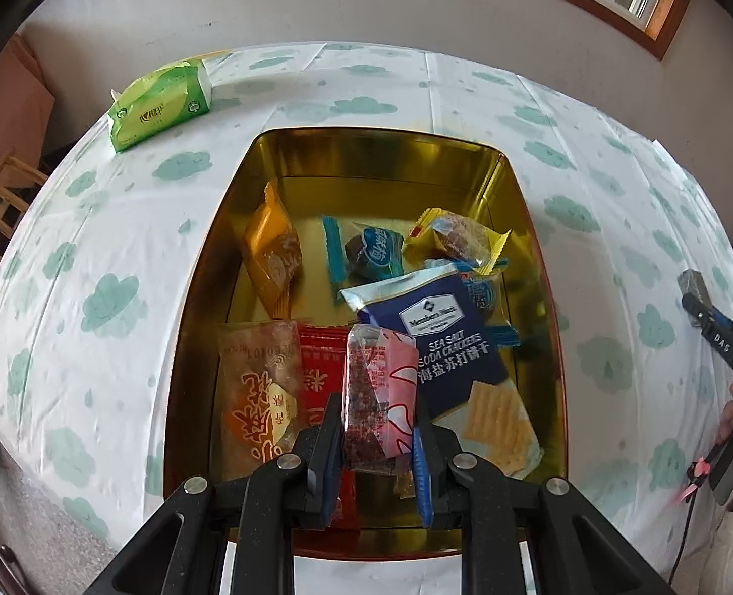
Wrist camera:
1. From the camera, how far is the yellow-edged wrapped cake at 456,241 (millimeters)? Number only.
182
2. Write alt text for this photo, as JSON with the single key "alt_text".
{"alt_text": "A black gripper holds a small wrapped snack above a shiny gold-coloured container of packaged treats on a table."}
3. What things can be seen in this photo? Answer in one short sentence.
A gold-coloured tray of wrapped snacks, a green packet and black gripper jaws are seen on and above a covered table.
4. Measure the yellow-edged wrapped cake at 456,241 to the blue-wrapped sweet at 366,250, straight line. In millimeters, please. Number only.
56
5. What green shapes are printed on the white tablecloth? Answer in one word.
Clouds
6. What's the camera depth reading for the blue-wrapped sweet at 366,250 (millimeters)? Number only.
173
